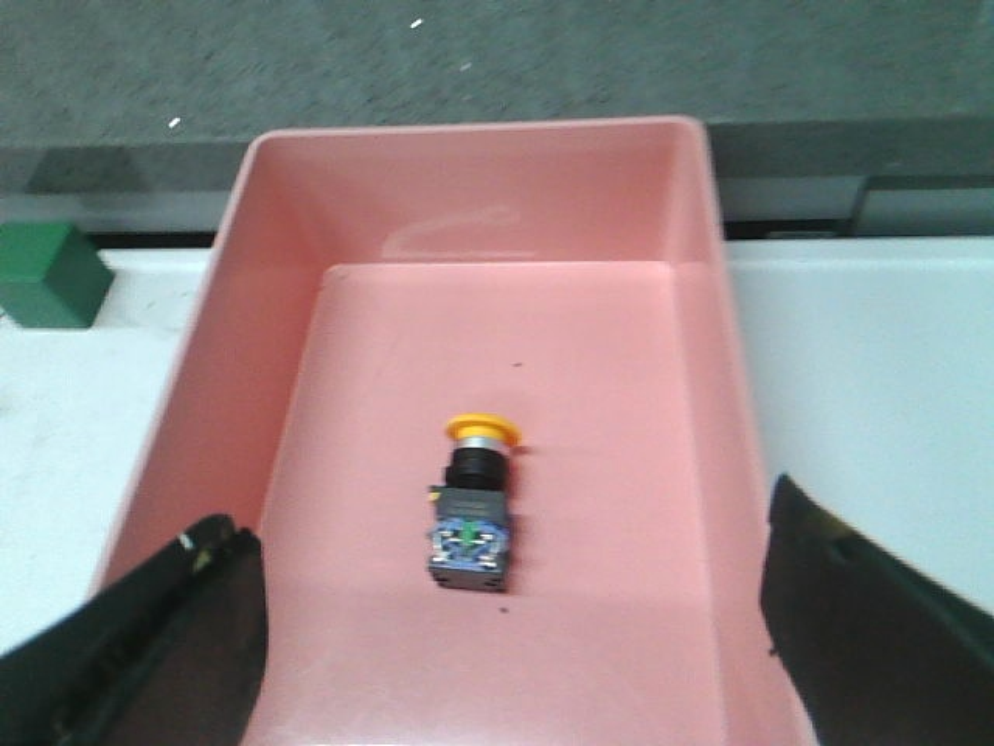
Do I correct left or right to get aligned with the green cube at (53, 272)?
Answer:
left
How far apart are the jaw tips and the rectangular pink plastic bin at (412, 275)?
Answer:
371 mm
